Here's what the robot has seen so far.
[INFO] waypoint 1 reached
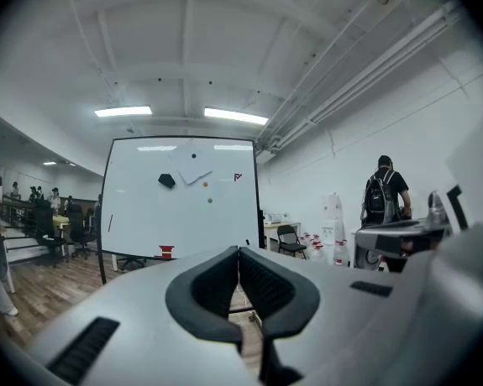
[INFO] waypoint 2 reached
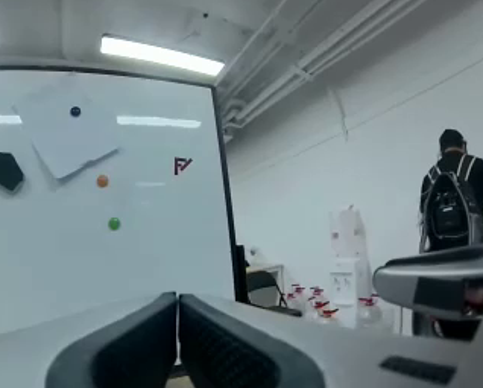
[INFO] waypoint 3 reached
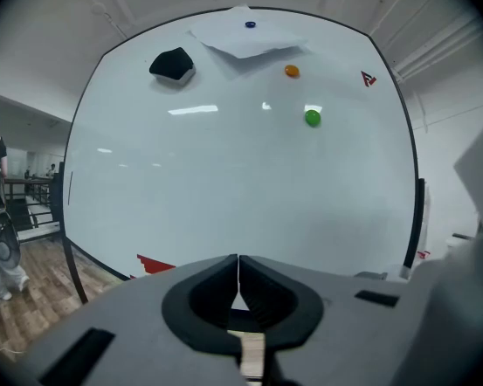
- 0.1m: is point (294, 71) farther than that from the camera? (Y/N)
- Y
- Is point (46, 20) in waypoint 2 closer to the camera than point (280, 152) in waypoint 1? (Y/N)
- Y
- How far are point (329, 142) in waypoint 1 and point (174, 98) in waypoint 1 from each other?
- 3.83m
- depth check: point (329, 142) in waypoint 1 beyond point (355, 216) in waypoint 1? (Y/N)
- Y
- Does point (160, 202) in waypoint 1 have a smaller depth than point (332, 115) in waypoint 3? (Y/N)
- N
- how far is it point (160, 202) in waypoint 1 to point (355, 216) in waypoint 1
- 2.88m
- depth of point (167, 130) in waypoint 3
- 0.23m
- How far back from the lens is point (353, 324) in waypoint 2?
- 2.00m
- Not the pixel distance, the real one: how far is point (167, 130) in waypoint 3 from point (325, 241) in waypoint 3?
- 0.37m
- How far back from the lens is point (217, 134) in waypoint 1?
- 3.76m
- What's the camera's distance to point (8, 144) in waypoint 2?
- 0.41m
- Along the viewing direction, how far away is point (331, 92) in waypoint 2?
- 2.81m
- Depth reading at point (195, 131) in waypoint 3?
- 0.23m
